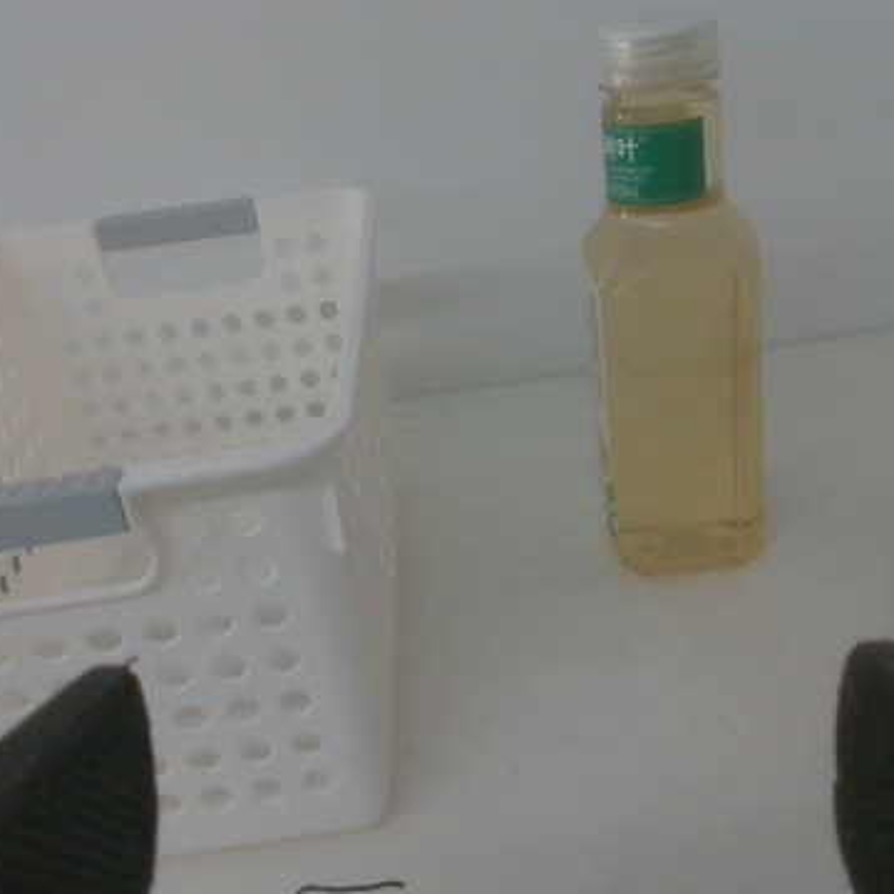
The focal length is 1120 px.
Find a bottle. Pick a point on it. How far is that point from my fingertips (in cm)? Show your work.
Where the fingertips would meet: pixel (496, 740), depth ≈ 11.9 cm
Bottle: pixel (671, 239), depth ≈ 37.7 cm
Forward = object depth − fingertip depth = 37.7 − 11.9 = 25.8 cm
Right of the fingertips ≈ 6.7 cm
Down from the fingertips ≈ -10.1 cm
Total distance = √(forward² + right² + down²) = √(25.8² + 6.7² + (-10.1)²) = 28.5 cm
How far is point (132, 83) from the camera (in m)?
0.550
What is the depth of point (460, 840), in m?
0.342
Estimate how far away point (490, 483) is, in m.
0.537
